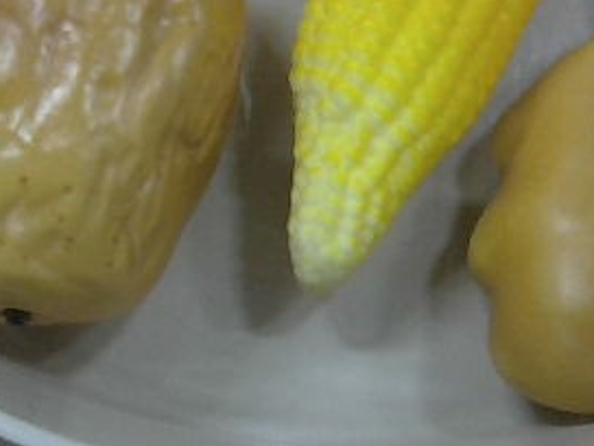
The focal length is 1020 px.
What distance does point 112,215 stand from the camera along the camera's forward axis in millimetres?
172

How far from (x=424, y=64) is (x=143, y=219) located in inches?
2.24

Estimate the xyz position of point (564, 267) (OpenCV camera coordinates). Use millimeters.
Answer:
(47, 8, 179)

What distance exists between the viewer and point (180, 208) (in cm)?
18.3

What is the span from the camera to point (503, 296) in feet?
0.616

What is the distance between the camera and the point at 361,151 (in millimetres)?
181

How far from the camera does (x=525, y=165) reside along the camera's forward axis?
192 millimetres

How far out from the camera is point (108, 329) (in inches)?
7.97

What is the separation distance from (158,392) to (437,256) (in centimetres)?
6.4

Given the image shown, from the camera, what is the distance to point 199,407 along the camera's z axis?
197mm

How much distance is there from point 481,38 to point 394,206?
0.034m

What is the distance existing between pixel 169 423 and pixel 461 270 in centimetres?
6.7

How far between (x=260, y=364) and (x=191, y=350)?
14 mm

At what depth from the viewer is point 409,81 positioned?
0.183m

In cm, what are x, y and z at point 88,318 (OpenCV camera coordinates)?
(-3.7, 1.7, 18.1)

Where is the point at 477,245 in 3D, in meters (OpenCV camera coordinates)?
(0.034, 0.004, 0.194)

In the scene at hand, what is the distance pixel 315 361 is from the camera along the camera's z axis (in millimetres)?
202

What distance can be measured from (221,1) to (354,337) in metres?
0.070
